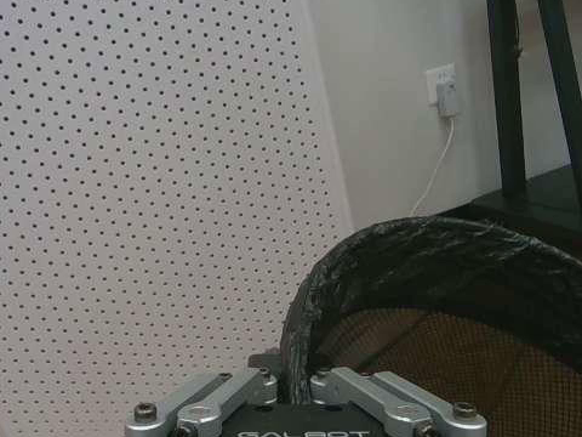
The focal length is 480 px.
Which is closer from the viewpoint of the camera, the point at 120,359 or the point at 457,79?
the point at 120,359

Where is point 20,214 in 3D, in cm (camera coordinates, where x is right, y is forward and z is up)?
(-31.2, 53.1, 0.5)

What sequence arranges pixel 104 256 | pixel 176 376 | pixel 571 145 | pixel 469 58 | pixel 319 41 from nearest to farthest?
1. pixel 104 256
2. pixel 176 376
3. pixel 571 145
4. pixel 319 41
5. pixel 469 58

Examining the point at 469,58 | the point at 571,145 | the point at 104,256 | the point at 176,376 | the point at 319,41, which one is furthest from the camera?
the point at 469,58

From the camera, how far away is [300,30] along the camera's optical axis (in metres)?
0.60

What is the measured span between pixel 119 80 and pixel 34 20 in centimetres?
10.2

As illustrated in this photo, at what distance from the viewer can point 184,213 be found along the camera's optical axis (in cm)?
59.4

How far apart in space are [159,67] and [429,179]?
0.93 meters

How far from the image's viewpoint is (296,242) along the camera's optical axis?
653 mm

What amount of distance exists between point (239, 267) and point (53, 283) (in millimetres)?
231

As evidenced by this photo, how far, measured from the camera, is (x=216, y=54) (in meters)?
0.57

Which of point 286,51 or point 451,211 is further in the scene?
point 451,211

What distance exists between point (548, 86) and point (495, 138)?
204mm

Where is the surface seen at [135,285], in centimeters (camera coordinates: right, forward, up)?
(-19.8, 59.1, -8.6)

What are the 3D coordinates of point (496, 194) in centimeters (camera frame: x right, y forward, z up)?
(54.3, 130.1, 6.0)

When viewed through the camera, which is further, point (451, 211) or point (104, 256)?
point (451, 211)

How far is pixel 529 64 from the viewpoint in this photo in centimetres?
133.5

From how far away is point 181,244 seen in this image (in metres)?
0.60

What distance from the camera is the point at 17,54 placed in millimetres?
502

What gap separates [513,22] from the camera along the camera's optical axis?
3.688ft

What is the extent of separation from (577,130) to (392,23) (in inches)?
18.97

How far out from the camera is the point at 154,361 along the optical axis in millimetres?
619

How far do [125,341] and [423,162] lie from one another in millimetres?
954
